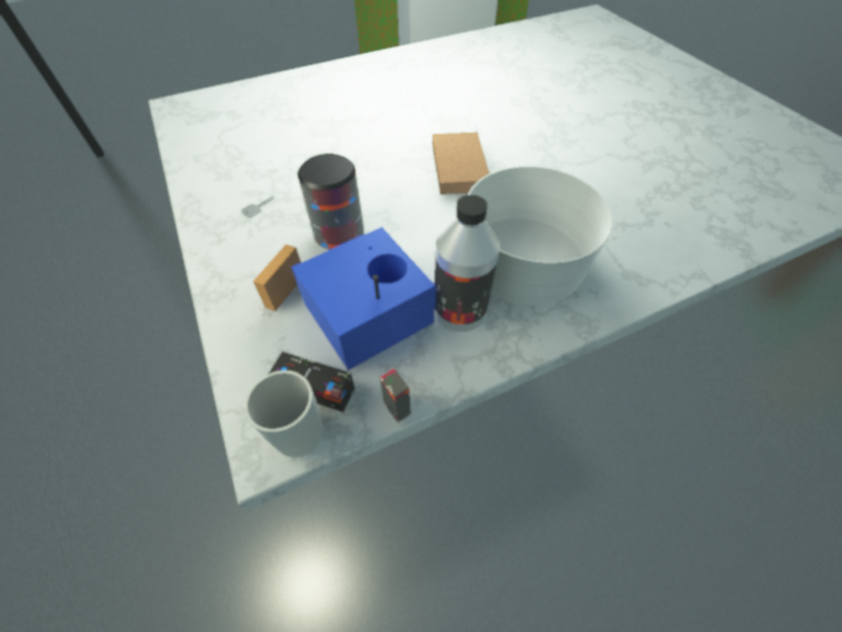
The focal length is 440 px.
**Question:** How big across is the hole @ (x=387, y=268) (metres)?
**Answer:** approx. 0.046 meters

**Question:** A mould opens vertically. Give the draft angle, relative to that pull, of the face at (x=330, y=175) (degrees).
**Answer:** approx. 90 degrees

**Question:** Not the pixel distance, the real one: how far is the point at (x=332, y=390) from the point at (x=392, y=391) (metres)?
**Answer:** approx. 0.070 meters

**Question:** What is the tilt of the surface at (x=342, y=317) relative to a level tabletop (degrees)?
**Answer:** approx. 0 degrees

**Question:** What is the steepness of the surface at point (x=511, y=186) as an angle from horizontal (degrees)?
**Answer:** approx. 86 degrees

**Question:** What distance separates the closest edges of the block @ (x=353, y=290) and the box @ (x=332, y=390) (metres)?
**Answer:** approx. 0.018 meters

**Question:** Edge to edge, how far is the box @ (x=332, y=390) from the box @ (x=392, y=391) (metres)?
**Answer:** approx. 0.037 meters

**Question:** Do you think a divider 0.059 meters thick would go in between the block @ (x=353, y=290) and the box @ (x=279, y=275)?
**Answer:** no

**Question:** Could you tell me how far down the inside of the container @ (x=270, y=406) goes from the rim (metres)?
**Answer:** approx. 0.077 meters

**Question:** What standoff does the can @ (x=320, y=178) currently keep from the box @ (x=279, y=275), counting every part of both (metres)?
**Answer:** approx. 0.050 meters

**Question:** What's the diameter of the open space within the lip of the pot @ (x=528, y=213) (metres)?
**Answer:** approx. 0.173 meters

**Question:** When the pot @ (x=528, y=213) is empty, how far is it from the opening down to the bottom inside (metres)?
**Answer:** approx. 0.085 meters

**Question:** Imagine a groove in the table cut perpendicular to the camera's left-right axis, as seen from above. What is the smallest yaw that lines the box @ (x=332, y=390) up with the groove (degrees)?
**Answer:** approx. 71 degrees

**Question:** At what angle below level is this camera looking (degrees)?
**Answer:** approx. 54 degrees

